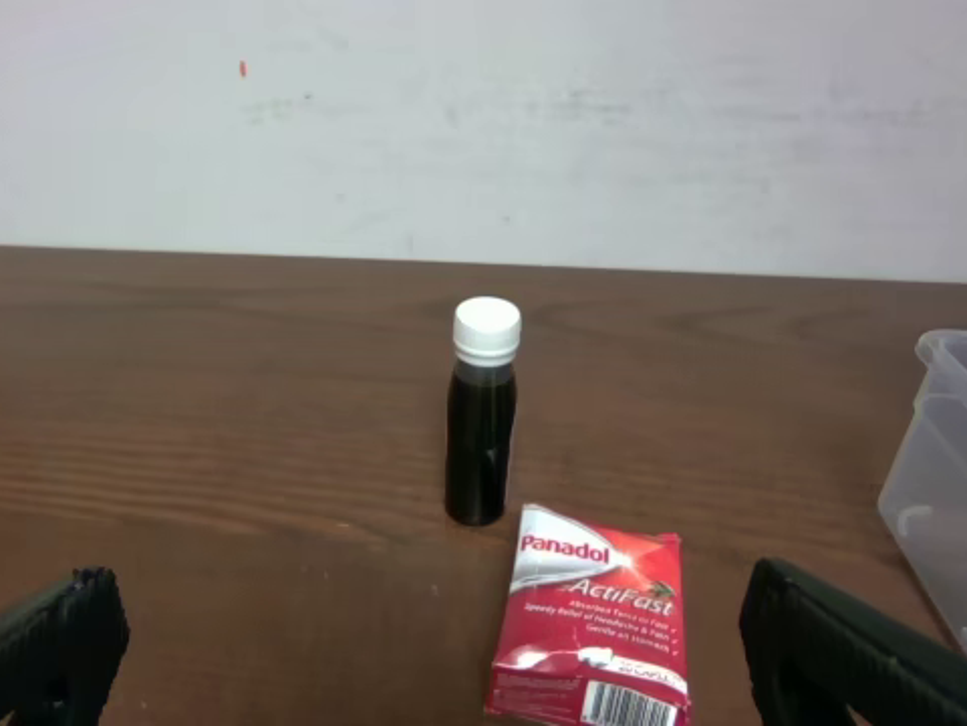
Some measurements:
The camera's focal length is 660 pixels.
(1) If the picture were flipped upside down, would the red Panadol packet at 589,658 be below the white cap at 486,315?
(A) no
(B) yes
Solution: A
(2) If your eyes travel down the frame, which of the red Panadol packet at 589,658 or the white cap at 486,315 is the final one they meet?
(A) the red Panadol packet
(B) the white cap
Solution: A
